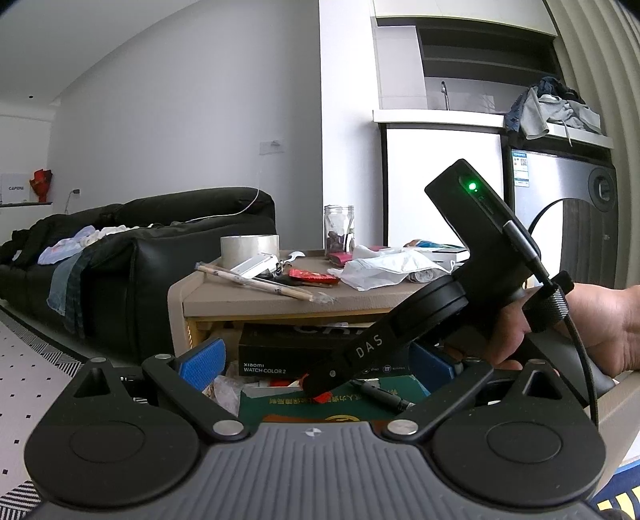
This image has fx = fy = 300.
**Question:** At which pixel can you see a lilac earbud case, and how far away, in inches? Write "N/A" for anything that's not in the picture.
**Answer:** N/A

